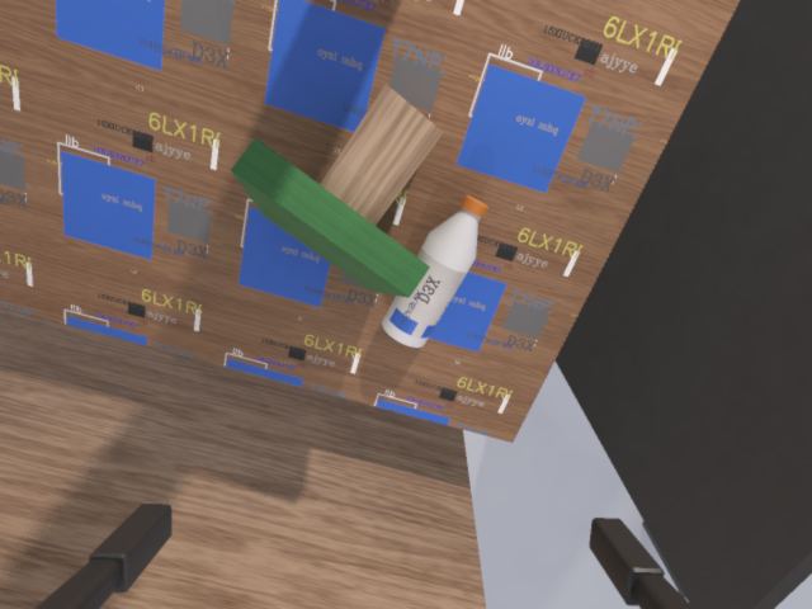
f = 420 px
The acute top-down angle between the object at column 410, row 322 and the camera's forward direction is 22 degrees.
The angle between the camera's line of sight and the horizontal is 66 degrees.
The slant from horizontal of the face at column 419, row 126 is 0 degrees.
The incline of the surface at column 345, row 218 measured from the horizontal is 25 degrees.
